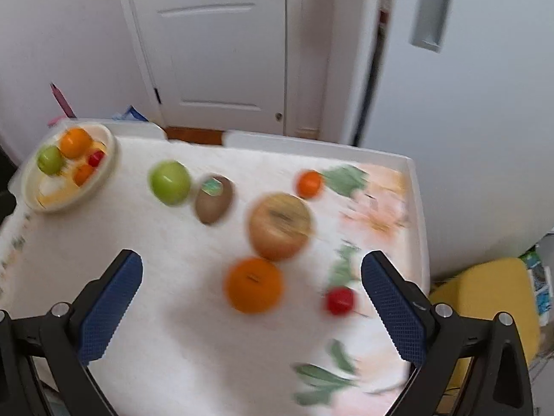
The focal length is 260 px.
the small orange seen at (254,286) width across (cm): 5.5
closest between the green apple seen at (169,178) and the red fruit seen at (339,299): red fruit
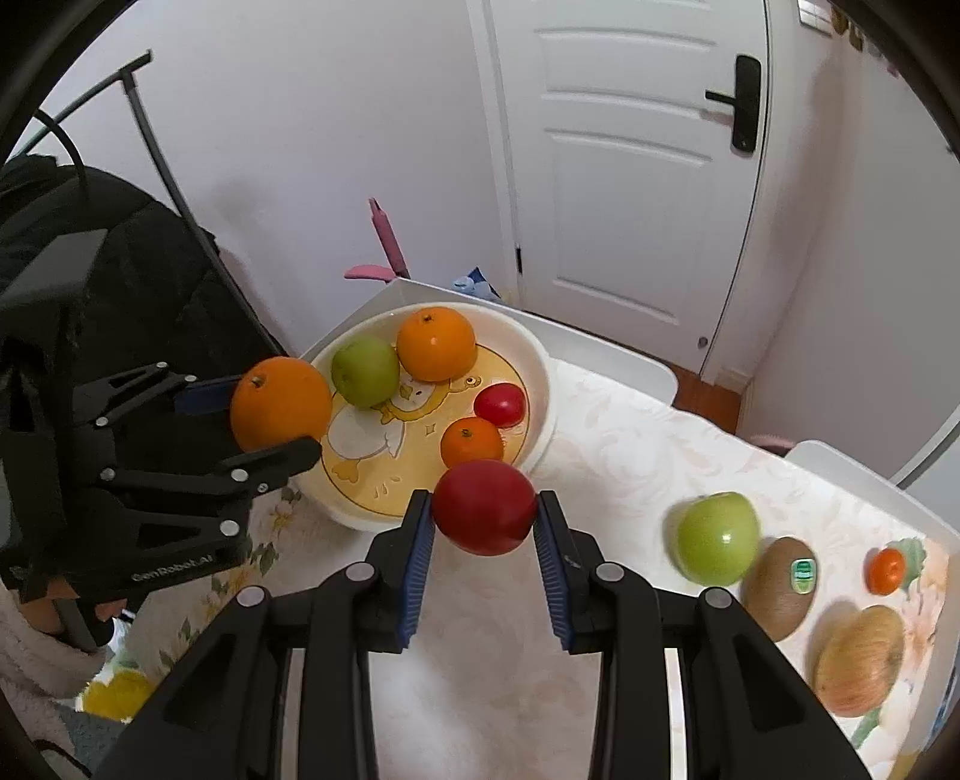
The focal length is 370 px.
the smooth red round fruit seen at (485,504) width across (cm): 3.3
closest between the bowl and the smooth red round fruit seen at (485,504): smooth red round fruit
